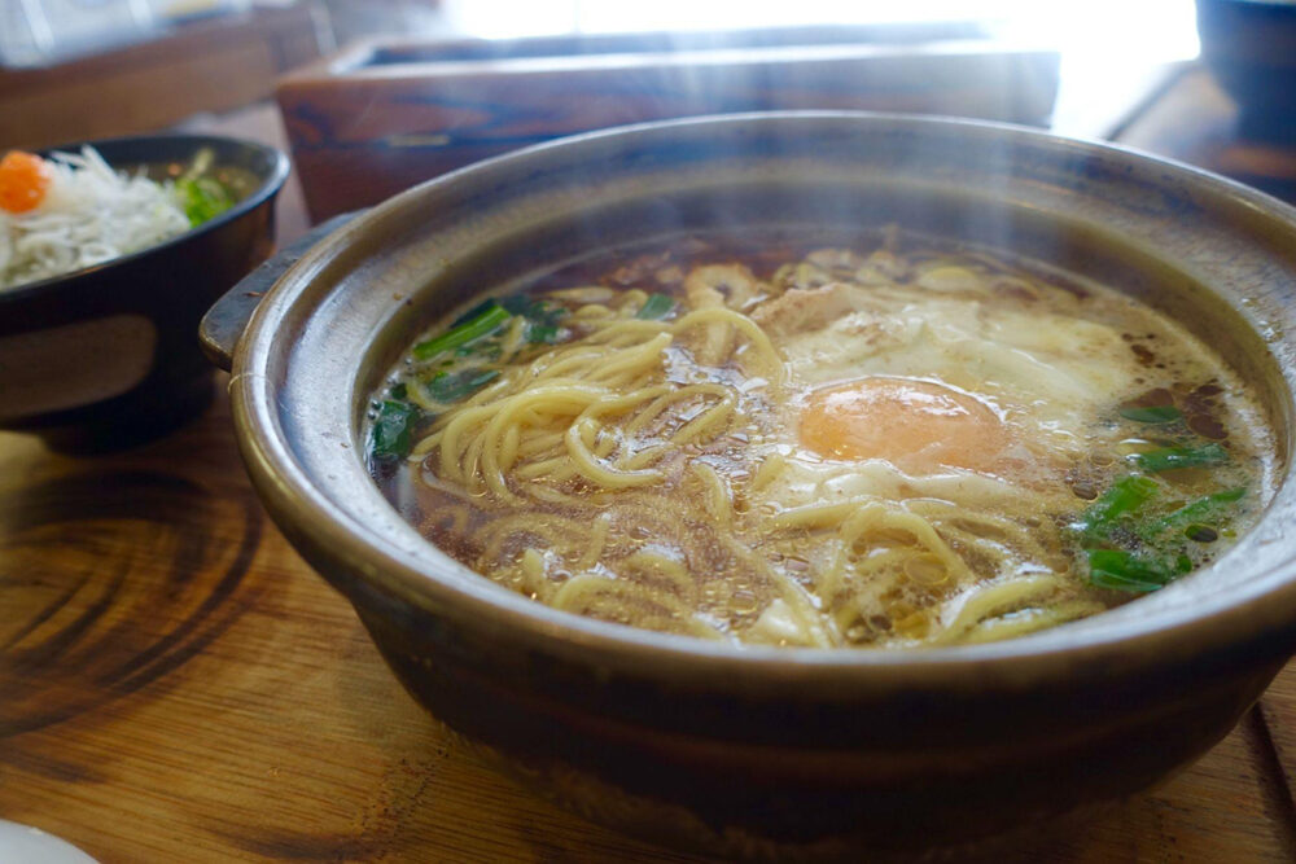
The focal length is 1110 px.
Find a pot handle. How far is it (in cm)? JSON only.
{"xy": [252, 293], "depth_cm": 20.6}
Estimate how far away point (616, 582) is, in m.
0.19
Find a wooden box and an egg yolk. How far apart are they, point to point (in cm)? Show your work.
Wooden box: pixel (621, 83), depth ≈ 35.6 cm
Egg yolk: pixel (902, 424), depth ≈ 22.6 cm
Difference across the image ≈ 12.6 cm
Depth difference = 35.6 − 22.6 = 13.0 cm
Distance = √(difference across the image² + depth difference²) = √(12.6² + 13.0²) = 18.1 cm
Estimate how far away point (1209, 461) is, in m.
0.21
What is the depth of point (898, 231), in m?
0.29
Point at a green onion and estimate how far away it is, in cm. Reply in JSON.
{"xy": [1132, 570], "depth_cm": 18.6}
